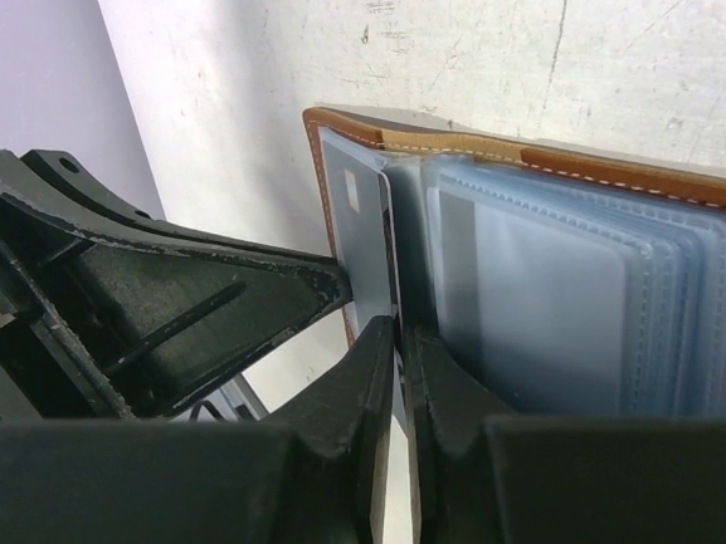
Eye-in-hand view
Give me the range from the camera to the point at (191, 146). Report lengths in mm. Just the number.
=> 371
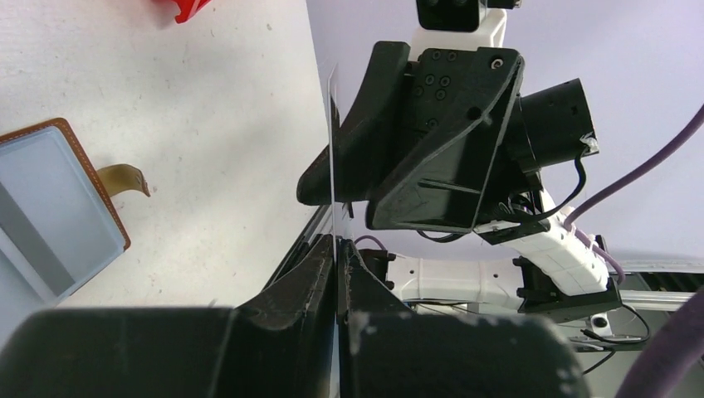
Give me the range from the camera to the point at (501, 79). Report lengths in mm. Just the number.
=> 182
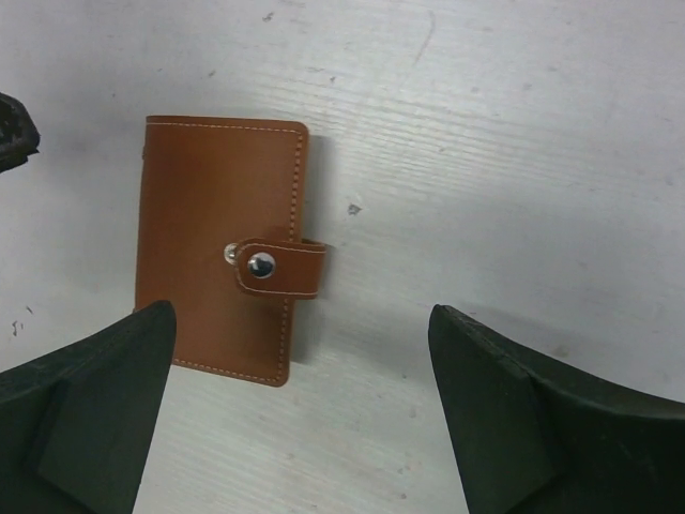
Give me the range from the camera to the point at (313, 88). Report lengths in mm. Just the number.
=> 188
